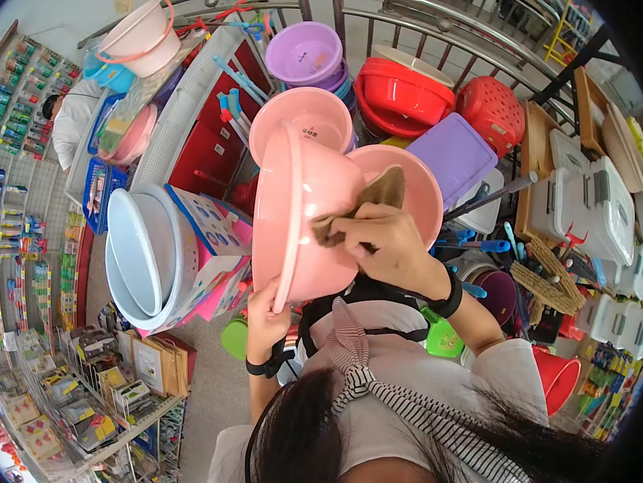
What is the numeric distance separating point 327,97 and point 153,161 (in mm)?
689

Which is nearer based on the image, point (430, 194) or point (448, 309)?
point (448, 309)

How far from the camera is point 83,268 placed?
148.5cm

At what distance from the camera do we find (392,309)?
478 mm

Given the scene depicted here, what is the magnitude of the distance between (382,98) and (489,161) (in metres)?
0.462

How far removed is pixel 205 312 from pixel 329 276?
792 millimetres

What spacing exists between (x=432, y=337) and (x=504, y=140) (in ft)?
3.228

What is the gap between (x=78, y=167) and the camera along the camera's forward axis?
0.790 m

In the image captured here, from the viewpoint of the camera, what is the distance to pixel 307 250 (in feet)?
0.968

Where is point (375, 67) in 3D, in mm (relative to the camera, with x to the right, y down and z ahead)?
(211, -612, 703)

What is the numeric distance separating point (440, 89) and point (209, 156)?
3.538ft

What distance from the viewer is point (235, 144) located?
49.21 inches

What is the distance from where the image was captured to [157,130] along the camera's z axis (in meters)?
0.720

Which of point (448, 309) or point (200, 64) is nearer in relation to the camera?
point (448, 309)

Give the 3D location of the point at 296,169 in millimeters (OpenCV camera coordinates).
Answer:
(-28, -82, 271)

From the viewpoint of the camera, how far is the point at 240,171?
1421 millimetres

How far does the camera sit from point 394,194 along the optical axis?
1.207ft

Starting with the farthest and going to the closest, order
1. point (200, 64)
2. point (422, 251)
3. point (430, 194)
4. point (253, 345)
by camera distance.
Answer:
point (200, 64) > point (430, 194) > point (253, 345) > point (422, 251)

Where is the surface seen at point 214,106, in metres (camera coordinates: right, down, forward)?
(-0.488, -0.635, 0.950)

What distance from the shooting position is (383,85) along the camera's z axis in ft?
2.412

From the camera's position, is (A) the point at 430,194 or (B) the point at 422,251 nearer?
(B) the point at 422,251

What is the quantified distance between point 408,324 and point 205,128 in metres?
1.107

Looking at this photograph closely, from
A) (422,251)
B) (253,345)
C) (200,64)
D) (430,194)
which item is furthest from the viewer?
(200,64)
